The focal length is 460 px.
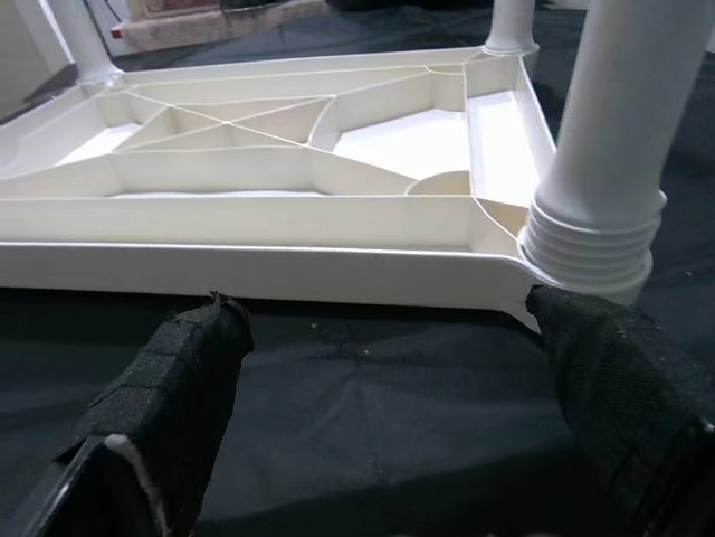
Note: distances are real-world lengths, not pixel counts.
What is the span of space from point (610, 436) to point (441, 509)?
9.4 centimetres

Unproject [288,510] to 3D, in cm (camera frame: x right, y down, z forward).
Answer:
(-2.4, 8.1, 15.2)

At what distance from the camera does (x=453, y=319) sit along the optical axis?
7.91 inches

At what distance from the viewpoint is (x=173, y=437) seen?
0.216 ft

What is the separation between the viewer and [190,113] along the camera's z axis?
388mm

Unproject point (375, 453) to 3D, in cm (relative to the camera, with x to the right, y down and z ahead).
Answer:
(0.5, 6.6, 16.2)

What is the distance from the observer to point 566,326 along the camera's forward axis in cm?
8.8

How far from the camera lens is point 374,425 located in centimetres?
16.9

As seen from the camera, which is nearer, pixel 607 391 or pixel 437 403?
pixel 607 391

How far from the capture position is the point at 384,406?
17.4cm

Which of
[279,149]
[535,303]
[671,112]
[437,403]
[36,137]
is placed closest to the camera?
[535,303]

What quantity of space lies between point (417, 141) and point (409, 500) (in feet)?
0.837

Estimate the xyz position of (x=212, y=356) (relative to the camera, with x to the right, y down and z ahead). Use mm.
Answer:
(-26, 16, 81)

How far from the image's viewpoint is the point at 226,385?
87 millimetres

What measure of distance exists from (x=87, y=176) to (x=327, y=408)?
0.830 feet

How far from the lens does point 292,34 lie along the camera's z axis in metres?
0.709

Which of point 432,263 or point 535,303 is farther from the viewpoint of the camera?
point 432,263

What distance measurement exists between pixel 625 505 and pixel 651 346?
0.024 metres

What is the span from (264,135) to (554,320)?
0.888 ft

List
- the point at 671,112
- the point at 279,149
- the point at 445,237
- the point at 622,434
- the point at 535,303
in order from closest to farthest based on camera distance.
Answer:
the point at 622,434 → the point at 535,303 → the point at 671,112 → the point at 445,237 → the point at 279,149

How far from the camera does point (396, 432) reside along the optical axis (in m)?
0.166

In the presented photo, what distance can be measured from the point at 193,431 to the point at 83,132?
1.476 ft

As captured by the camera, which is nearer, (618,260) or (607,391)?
(607,391)
